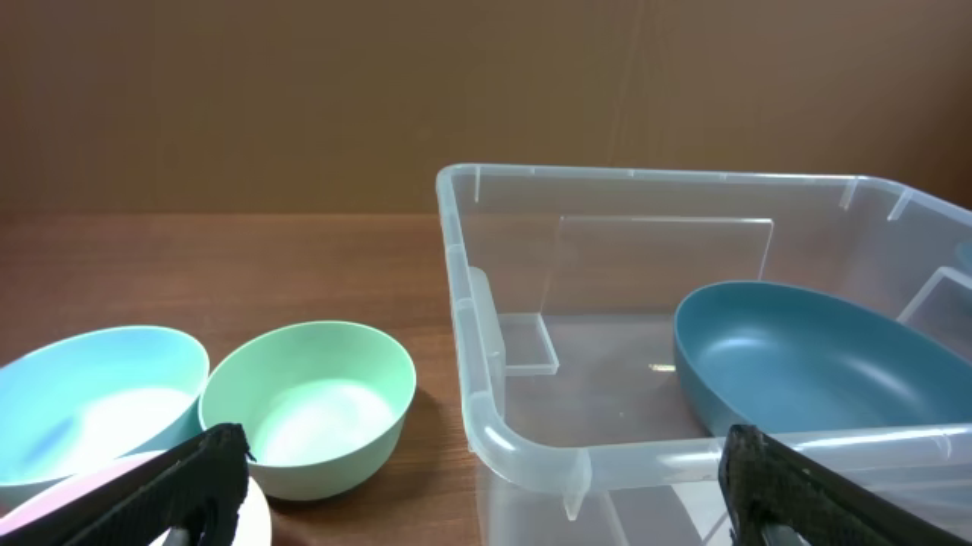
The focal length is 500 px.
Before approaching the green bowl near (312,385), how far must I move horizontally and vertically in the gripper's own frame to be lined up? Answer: left: 0.121m; down: 0.146m
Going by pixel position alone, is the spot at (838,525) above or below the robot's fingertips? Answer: below
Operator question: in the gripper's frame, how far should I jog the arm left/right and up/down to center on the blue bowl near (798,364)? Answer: right: 0.232m; down: 0.149m
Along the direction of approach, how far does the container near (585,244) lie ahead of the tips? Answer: 0.300m
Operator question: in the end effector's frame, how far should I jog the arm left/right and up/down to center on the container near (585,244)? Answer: right: 0.080m; down: 0.083m
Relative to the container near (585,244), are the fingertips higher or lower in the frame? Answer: lower
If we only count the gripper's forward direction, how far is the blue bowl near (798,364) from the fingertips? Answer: 0.228m
